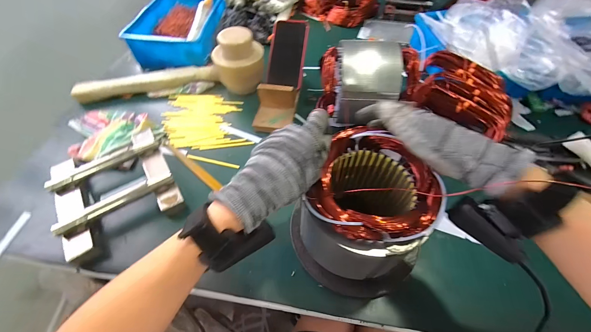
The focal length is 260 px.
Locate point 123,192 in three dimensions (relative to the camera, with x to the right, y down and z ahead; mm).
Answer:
(-279, 44, 422)

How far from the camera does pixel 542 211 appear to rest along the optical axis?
207mm

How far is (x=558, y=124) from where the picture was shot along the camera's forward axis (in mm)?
554

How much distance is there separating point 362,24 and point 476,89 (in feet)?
1.47

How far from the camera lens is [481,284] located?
1.268 feet

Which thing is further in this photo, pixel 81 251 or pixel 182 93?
pixel 182 93

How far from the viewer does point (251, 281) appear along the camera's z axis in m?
0.38

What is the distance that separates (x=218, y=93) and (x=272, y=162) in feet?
1.56

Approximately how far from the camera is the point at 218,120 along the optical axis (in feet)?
1.89

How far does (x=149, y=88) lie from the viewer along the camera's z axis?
62.6 centimetres

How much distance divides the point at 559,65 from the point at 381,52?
32.9 centimetres

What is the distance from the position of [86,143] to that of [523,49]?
0.90 metres

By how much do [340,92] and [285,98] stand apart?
122 mm

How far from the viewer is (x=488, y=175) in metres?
0.23

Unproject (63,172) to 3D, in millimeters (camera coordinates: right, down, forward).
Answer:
(-401, 11, 449)

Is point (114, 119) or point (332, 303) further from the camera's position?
point (114, 119)

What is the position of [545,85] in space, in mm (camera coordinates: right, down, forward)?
(473, -153, 490)

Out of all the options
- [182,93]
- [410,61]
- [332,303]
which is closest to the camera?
[332,303]

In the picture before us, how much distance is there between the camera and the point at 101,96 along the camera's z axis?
599mm

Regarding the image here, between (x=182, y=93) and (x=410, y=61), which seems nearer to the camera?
(x=410, y=61)

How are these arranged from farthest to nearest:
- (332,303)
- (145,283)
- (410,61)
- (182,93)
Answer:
1. (182,93)
2. (410,61)
3. (332,303)
4. (145,283)

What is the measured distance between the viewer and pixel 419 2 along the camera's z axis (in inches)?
31.03

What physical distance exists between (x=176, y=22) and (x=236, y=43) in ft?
0.94
